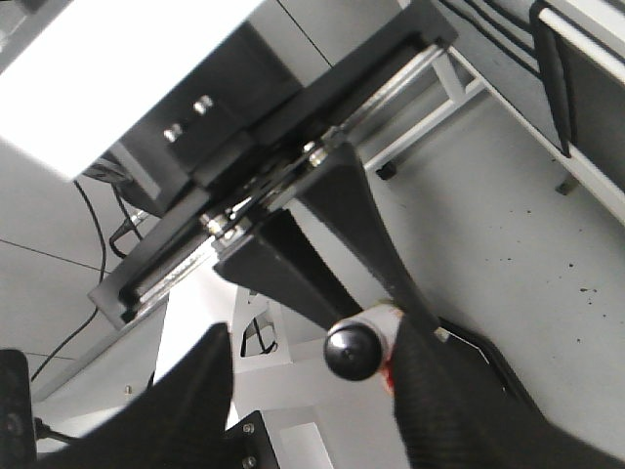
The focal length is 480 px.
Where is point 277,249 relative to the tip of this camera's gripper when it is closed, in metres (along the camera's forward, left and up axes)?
(0.045, 0.014, 0.023)

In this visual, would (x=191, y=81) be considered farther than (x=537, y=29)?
No

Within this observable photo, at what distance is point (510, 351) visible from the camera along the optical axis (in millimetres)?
1008

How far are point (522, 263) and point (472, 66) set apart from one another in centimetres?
48.8

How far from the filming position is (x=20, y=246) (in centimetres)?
115.8

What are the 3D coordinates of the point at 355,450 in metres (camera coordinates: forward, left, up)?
(0.613, -0.050, -0.288)

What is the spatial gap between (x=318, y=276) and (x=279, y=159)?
44mm

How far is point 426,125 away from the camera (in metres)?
1.203

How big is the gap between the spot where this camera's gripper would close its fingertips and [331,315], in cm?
5.4

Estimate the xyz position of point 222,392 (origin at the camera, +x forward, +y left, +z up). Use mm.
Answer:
(86, 17, -30)

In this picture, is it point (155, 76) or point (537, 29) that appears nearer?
point (155, 76)

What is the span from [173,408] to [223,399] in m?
0.011

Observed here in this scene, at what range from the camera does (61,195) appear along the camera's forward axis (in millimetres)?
1094

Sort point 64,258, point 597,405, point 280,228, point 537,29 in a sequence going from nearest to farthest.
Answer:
point 280,228, point 537,29, point 597,405, point 64,258

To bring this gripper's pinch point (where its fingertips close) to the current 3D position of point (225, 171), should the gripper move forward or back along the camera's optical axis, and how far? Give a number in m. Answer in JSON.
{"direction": "forward", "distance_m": 0.021}

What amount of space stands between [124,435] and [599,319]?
1.064 meters

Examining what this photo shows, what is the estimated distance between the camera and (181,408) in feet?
0.252

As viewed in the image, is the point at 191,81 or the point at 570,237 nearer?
the point at 191,81

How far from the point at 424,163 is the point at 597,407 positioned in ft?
2.177

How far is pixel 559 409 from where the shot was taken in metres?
0.931

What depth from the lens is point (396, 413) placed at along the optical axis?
0.098 metres

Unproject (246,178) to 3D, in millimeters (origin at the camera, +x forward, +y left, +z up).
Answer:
(159, 23, 15)

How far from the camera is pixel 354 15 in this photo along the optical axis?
1000mm

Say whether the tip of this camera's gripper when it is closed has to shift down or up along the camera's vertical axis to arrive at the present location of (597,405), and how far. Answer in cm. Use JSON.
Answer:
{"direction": "down", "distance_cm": 30.8}

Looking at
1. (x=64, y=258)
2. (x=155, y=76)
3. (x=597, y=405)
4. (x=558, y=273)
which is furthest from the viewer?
(x=64, y=258)

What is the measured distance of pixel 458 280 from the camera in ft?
3.653

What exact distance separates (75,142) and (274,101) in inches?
2.68
